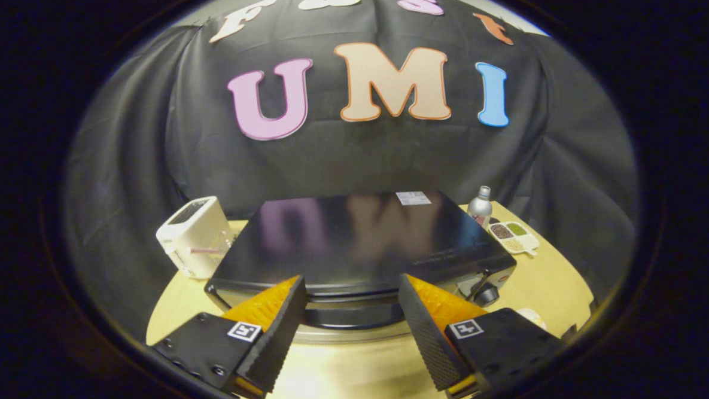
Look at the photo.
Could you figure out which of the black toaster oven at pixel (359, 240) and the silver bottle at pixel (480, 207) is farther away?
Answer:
The silver bottle
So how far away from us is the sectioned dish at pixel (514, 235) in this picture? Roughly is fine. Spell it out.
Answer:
Forty-three centimetres
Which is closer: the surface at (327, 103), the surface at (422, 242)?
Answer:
The surface at (422, 242)
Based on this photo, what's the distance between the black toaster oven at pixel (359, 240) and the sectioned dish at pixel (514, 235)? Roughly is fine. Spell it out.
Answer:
Fifty-three centimetres
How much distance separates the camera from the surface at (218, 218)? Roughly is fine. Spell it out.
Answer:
Forty-three centimetres
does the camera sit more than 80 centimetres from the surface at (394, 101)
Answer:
No
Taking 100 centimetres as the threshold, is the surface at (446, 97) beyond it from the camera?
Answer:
No
